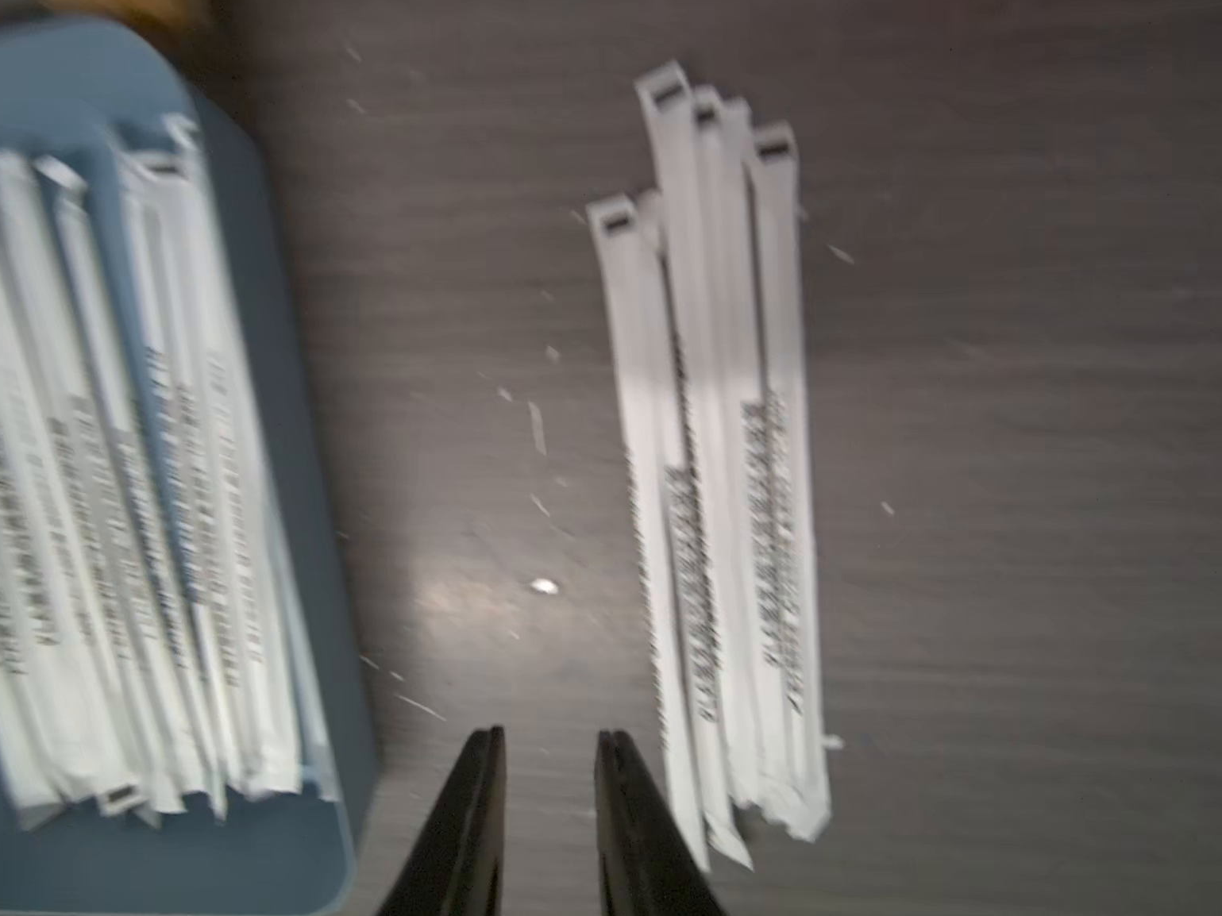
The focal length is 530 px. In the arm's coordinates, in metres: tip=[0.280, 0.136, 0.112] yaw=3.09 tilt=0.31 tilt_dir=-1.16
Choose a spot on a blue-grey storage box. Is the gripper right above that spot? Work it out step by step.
Blue-grey storage box: pixel (28, 88)
Going straight down, the gripper lands at: (609, 541)
Offset right in the picture ≈ -0.163 m
Offset up in the picture ≈ 0.133 m
Picture right, in the arm's axes = (cos(yaw), sin(yaw)) = (cos(3.09), sin(3.09)) = (-0.999, 0.052)
Picture up, in the arm's axes = (-sin(yaw), cos(yaw)) = (-0.052, -0.999)
Move = offset right × picture right + offset up × picture up = -0.163 × (-0.999, 0.052) + 0.133 × (-0.052, -0.999) = (0.156, -0.141) m
New position = tip + move = (0.280, 0.136) + (0.156, -0.141) = (0.436, -0.005) m
Distance to move = √(0.156² + (-0.141)²) = 0.210 m
Lined up (within 0.02 m)? 0.210 ≥ 0.02, so no
